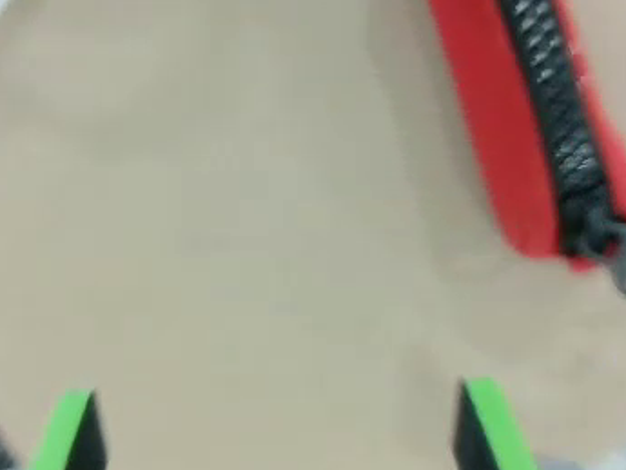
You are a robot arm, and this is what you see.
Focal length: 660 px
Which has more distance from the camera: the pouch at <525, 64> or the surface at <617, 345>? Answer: The surface at <617, 345> is deeper.
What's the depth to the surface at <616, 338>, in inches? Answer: 13.9 inches or so.
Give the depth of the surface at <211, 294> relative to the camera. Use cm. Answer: 40.3 centimetres.
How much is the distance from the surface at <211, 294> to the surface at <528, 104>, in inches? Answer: About 8.8 inches.
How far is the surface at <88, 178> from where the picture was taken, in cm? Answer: Roughly 41.9 centimetres from the viewpoint.
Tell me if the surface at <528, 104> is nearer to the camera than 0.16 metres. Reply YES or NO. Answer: NO.
